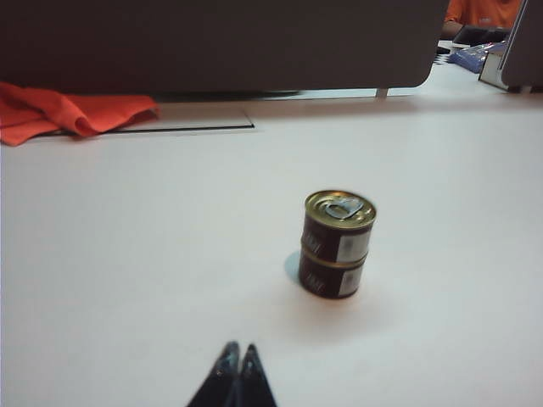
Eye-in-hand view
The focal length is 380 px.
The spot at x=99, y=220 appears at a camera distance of 376 mm.
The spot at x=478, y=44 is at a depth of 1322 mm.
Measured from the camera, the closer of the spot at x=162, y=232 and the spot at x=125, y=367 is the spot at x=125, y=367.
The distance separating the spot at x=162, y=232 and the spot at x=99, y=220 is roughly 65 mm.
